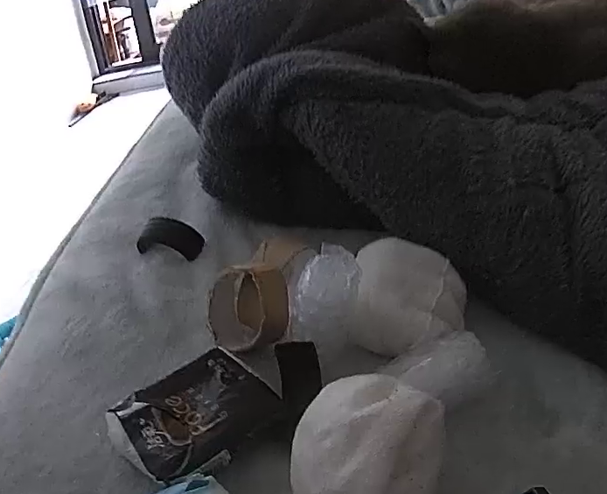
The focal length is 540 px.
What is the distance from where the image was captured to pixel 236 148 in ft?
1.227

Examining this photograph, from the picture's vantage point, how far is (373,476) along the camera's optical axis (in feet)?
0.581

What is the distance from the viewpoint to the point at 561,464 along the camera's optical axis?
0.719 ft

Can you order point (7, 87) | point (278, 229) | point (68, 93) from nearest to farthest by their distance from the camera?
point (278, 229)
point (7, 87)
point (68, 93)

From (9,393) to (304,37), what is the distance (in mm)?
326

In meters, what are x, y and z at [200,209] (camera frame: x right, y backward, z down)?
(-0.083, -0.432, -0.031)

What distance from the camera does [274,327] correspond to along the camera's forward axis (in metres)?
0.275

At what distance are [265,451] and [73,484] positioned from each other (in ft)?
0.311

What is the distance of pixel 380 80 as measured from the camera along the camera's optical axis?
32.6 centimetres

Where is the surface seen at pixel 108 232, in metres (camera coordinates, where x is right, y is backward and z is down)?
(-0.159, -0.422, -0.015)

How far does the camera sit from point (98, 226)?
437 mm

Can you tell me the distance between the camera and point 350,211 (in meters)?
0.396

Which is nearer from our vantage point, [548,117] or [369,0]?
[548,117]

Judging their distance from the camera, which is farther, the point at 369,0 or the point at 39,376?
the point at 369,0

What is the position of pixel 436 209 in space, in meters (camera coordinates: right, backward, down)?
(0.076, -0.304, -0.023)

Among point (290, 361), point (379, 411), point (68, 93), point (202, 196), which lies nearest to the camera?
point (379, 411)

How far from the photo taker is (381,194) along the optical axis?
0.317 meters

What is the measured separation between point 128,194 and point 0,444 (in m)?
0.277

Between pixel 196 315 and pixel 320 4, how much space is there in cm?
26.2

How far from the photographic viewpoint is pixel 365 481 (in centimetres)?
17.7

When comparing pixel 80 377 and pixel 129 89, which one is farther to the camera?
pixel 129 89

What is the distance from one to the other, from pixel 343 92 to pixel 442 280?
0.433 ft

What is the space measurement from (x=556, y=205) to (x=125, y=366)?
0.853 ft
